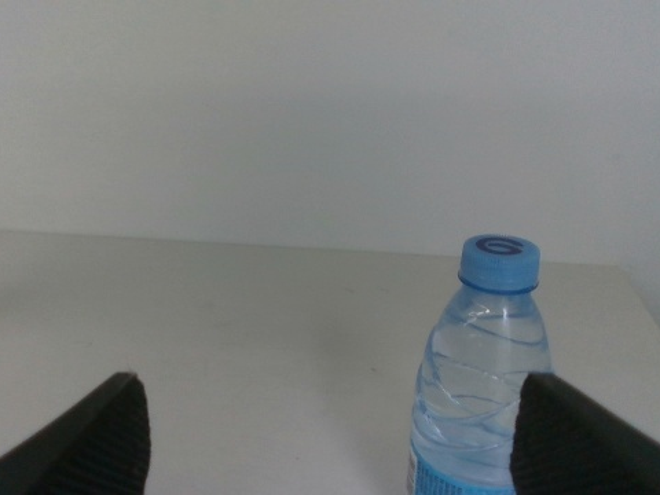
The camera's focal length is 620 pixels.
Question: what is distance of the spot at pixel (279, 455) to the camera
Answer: approximately 37.1 centimetres

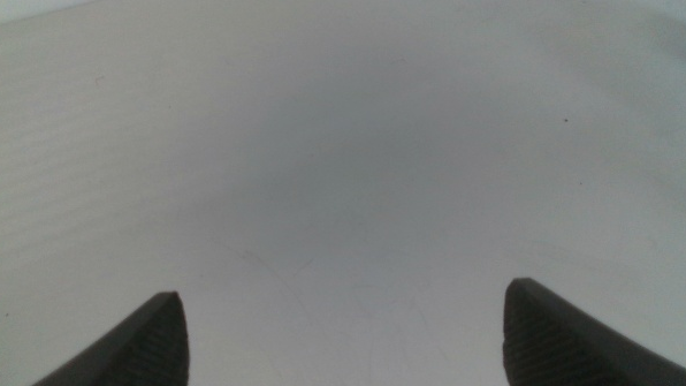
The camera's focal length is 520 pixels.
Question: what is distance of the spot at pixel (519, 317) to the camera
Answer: approximately 10.9 centimetres

